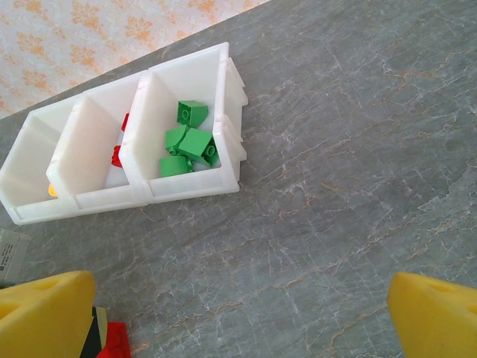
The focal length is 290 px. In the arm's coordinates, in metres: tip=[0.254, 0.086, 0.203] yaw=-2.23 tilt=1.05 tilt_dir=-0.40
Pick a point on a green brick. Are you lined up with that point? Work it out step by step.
Green brick: pixel (176, 164)
Spot straight below the gripper: (334, 325)
Gap right in the picture: about -0.157 m
Gap up in the picture: about 0.182 m
Picture right, in the arm's axes = (cos(yaw), sin(yaw)) = (cos(-2.23), sin(-2.23)) = (-0.612, -0.790)
Picture up, in the arm's axes = (-sin(yaw), cos(yaw)) = (0.790, -0.612)
Move = gap right * picture right + gap up * picture up = -0.157 * (-0.612, -0.790) + 0.182 * (0.790, -0.612) = (0.240, 0.013) m
Target = tip + move = (0.254, 0.086) + (0.240, 0.013) = (0.494, 0.099) m
Length of the move = sqrt(0.240^2 + 0.013^2) = 0.240 m
Lined up (within 0.02 m)? 0.240 >= 0.02, so no
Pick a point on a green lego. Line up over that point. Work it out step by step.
Green lego: pixel (192, 112)
Spot straight below the gripper: (334, 325)
Gap right in the picture: about -0.143 m
Gap up in the picture: about 0.264 m
Picture right, in the arm's axes = (cos(yaw), sin(yaw)) = (cos(-2.23), sin(-2.23)) = (-0.612, -0.790)
Picture up, in the arm's axes = (-sin(yaw), cos(yaw)) = (0.790, -0.612)
Move = gap right * picture right + gap up * picture up = -0.143 * (-0.612, -0.790) + 0.264 * (0.790, -0.612) = (0.296, -0.049) m
Target = tip + move = (0.254, 0.086) + (0.296, -0.049) = (0.550, 0.037) m
Length of the move = sqrt(0.296^2 + (-0.049)^2) = 0.300 m
Lined up before the move (within 0.02 m)? 0.300 >= 0.02, so no
